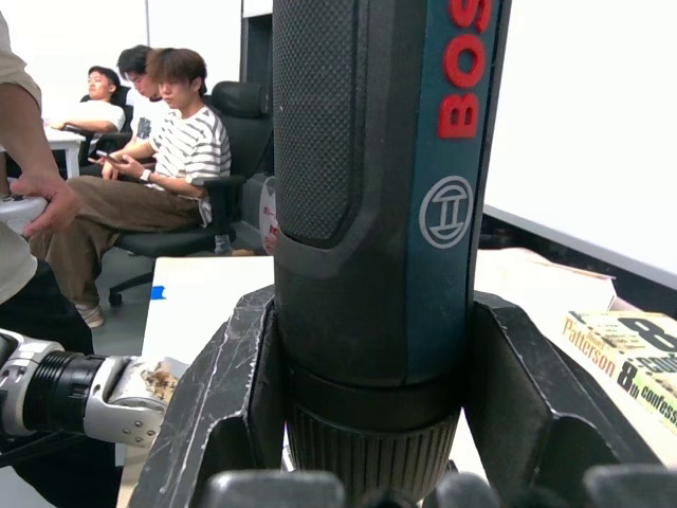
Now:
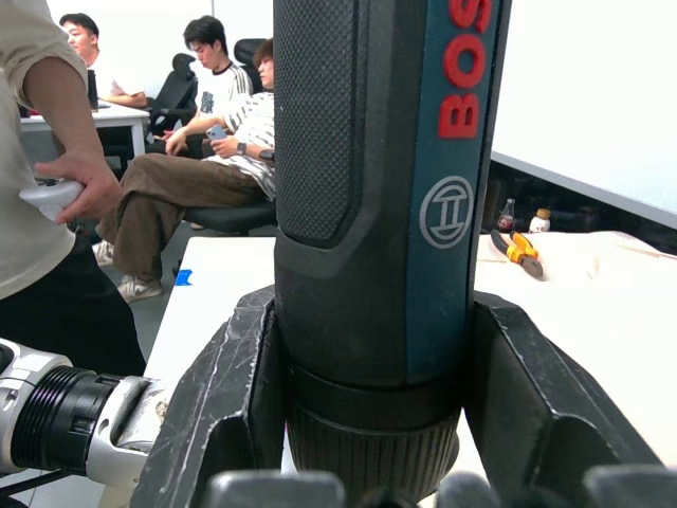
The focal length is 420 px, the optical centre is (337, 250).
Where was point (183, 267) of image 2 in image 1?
[155, 283]
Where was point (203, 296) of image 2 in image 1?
[177, 312]
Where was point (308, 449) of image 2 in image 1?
on the gripper
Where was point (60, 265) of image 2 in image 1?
[23, 286]
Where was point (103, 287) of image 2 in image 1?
[64, 309]
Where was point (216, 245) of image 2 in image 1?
[182, 263]
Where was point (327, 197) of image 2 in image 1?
on the gripper
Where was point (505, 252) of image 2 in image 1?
hidden
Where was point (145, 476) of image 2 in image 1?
on the gripper
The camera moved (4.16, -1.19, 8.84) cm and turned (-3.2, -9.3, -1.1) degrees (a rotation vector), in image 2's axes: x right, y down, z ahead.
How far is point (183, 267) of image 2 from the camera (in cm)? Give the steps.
Same point in image 1: (155, 283)
Lens distortion: small
Without the rotation = (155, 283) rotated by (3.2, 9.3, 1.1) degrees = (231, 256)
Disparity in x = 231 − 183 = 48 px
Pixels from centre = 231 − 337 = -106 px
Depth = (focal length × move right − pixels from centre × move ahead) ÷ disparity = (420 × 4.16 − (-106) × 8.84) ÷ 48 = (1747.2 − (-937.04)) ÷ 48 = 2684.24 ÷ 48 = 55.9 cm
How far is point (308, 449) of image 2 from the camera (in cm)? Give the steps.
Same point in image 1: it moves with the camera, so can't triangulate
Estimated depth ≈ 8.4 cm
